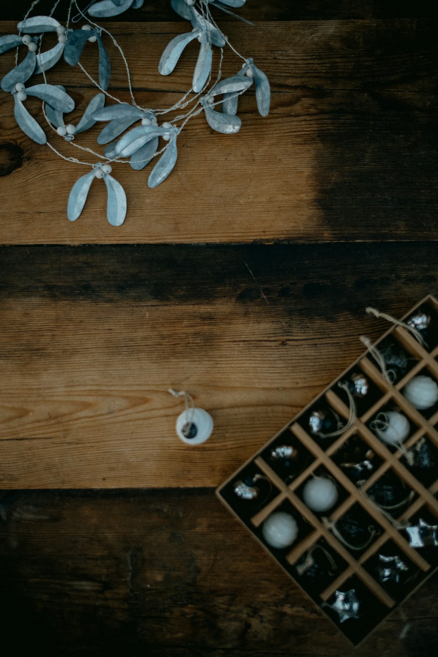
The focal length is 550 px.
* **the white round ornament at (x=194, y=425) z distance from camera (mm):** 415
* **closer to camera (the point at (x=366, y=429) vs the point at (x=83, y=438)):** point at (x=366, y=429)
* **the white round ornament at (x=194, y=425) / the mistletoe leaf at (x=202, y=65) distance (mm):** 289
